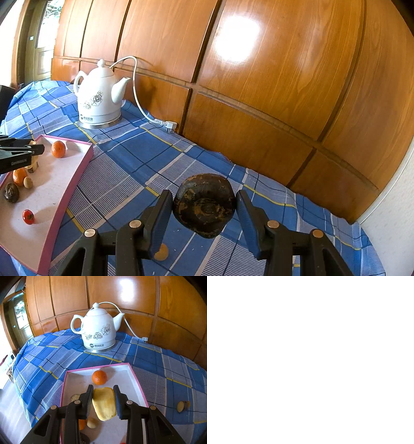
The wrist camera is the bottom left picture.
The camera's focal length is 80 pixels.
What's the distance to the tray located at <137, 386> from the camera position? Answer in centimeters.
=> 17.8 cm
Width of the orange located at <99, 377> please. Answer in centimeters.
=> 3.9 cm
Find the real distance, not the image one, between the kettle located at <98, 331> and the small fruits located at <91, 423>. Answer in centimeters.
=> 27.2 cm
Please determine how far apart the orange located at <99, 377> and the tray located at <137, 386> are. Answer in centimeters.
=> 9.6 cm
